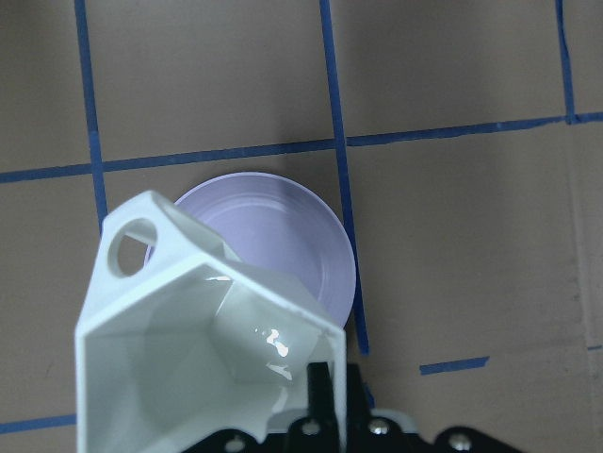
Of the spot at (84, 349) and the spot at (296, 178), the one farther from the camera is the spot at (296, 178).
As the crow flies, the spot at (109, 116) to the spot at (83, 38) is 7.9cm.
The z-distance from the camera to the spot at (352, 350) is 44.2cm.
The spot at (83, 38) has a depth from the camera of 41.6cm.
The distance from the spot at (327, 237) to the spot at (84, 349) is 30.4cm.
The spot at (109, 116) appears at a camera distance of 41.9cm.
